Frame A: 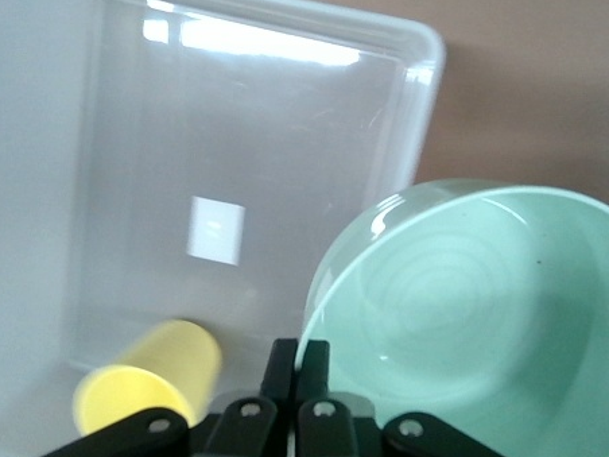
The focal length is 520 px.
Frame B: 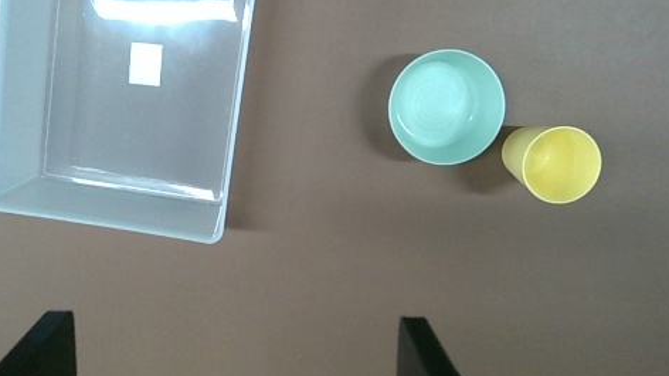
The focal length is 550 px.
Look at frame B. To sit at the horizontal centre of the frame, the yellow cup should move left.
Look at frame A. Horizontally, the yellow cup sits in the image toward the left.
